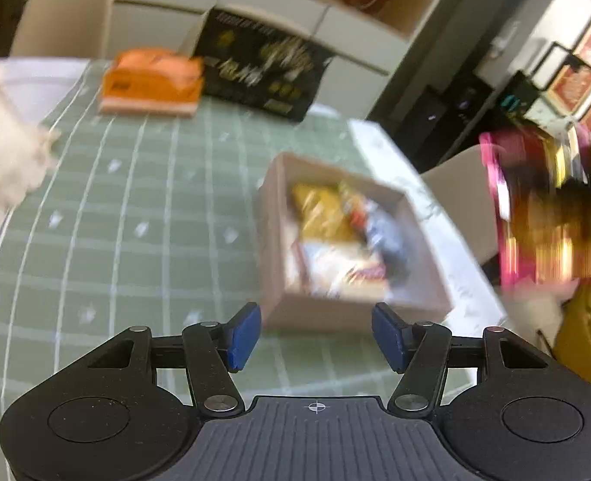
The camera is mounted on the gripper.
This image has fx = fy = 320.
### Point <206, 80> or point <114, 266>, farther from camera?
Point <206, 80> is further.

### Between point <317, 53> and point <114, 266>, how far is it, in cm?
approx 46 cm

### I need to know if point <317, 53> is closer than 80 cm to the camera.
yep

